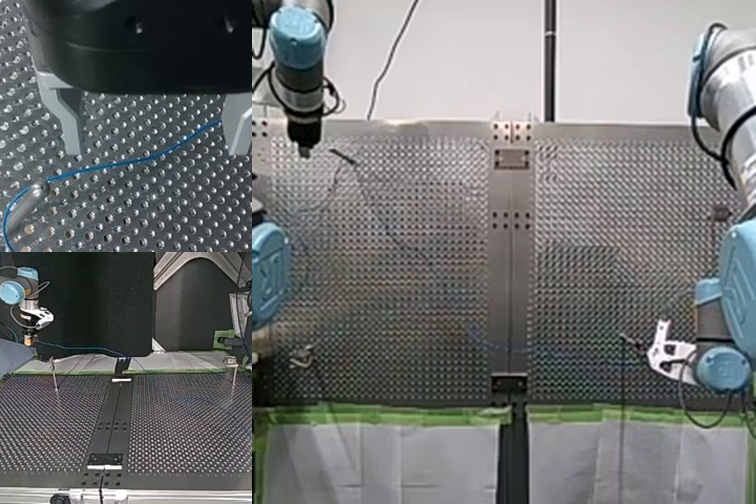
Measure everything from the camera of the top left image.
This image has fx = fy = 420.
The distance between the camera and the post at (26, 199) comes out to 27.2 centimeters.
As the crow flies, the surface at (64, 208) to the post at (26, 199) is 15.0 centimeters.
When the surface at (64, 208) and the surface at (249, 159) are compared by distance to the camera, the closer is the surface at (64, 208).
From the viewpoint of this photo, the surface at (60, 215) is 41.4 centimeters away.
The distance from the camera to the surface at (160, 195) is 46.5 centimeters.
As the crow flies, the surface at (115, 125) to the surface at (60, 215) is 12.2 centimeters.
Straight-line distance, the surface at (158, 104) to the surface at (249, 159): 14.0 centimeters.
